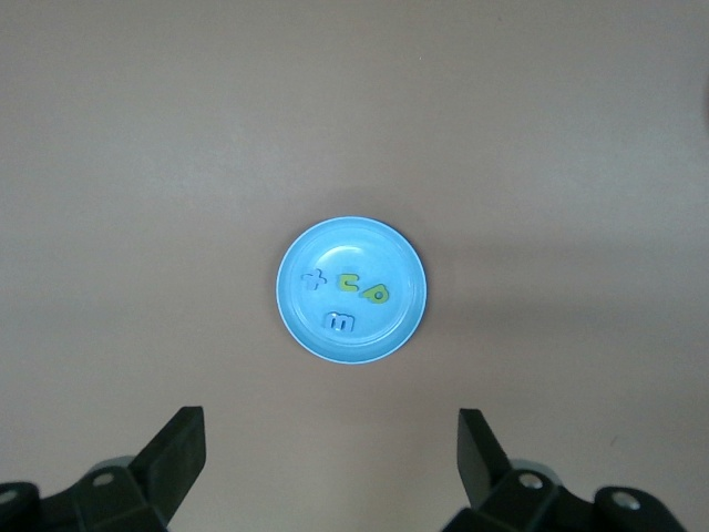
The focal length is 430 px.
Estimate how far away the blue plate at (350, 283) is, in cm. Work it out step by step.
Physical size ≈ 20.0 cm
Opposite edges: (276, 289), (425, 289)
Size in the image = 425 − 276 = 149 px
Depth = focal length × physical size ÷ size in the image = 430 × 20.0 ÷ 149 = 57.7 cm
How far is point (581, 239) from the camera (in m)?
0.578
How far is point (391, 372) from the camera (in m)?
0.612
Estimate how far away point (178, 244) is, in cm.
59.3
